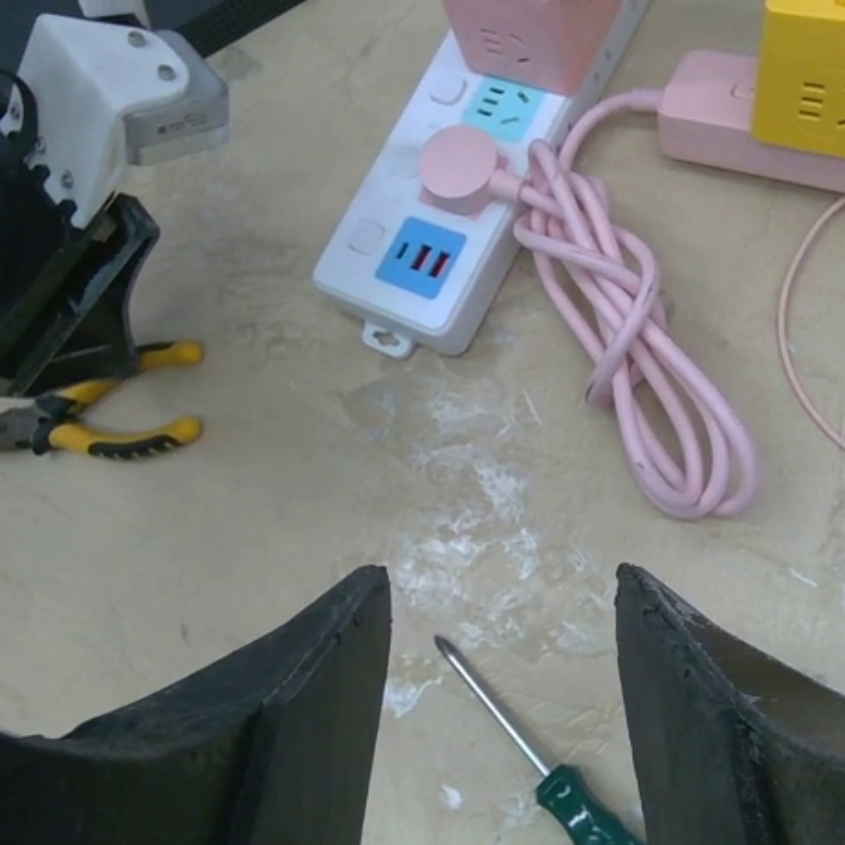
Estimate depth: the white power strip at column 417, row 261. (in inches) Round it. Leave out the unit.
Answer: 14
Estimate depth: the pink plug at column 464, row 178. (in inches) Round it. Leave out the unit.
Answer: 14
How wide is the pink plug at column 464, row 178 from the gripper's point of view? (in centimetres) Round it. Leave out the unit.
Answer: 4
